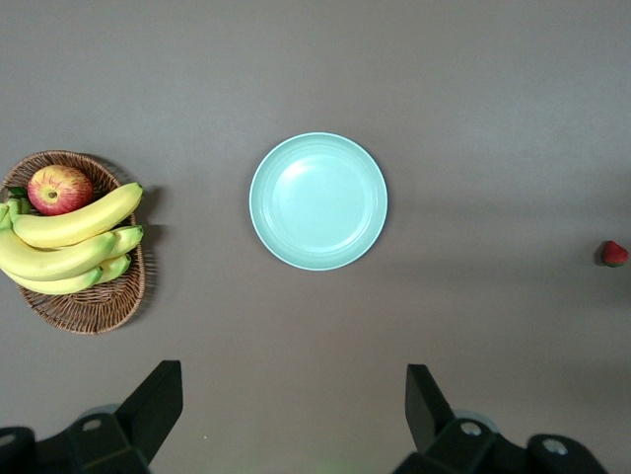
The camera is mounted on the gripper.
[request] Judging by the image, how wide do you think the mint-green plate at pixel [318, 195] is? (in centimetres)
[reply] 19.8cm
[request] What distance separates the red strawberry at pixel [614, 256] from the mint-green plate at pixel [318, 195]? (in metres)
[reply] 0.449m
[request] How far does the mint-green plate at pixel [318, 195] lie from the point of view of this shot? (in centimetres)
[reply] 56.7cm
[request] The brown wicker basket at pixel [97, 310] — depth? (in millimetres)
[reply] 601mm
